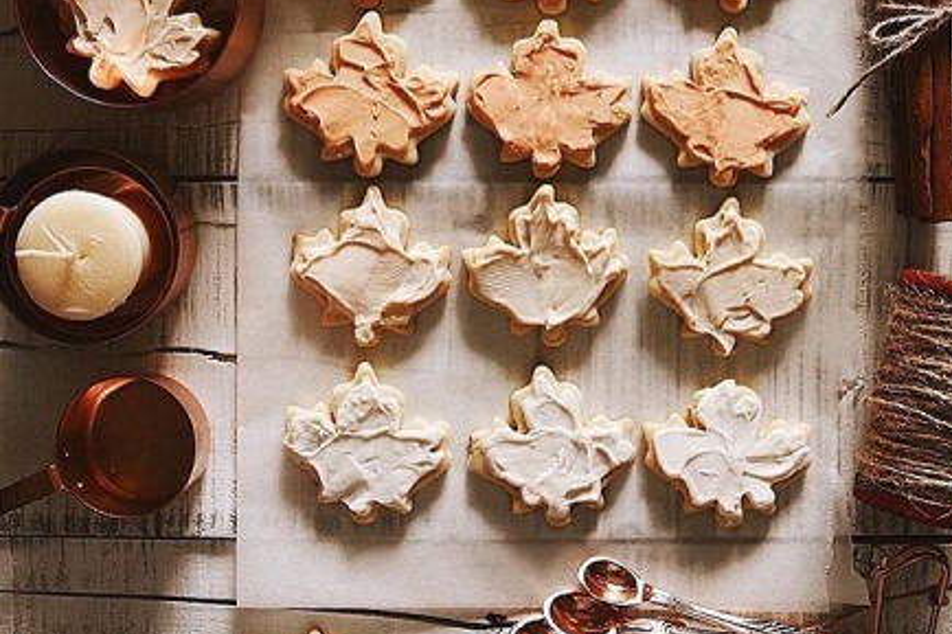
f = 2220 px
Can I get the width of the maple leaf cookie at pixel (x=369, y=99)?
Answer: The maple leaf cookie at pixel (x=369, y=99): about 2.6 in.
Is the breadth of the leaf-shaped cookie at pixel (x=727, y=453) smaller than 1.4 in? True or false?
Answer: false
